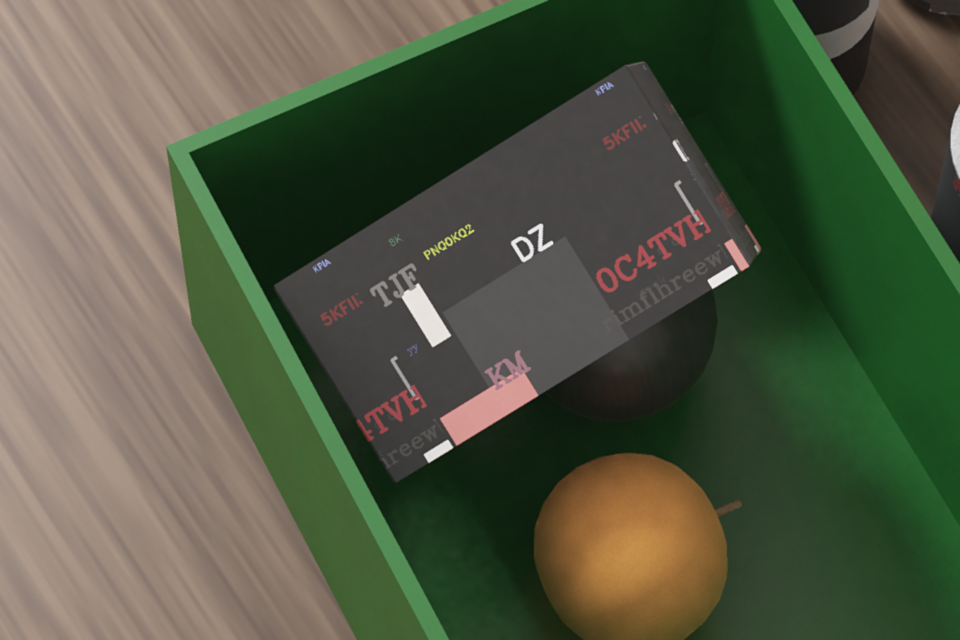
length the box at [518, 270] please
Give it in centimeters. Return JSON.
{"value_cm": 13.5}
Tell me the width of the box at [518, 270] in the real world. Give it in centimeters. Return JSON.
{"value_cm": 7.1}
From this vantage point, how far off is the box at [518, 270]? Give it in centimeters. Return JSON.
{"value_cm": 111.9}
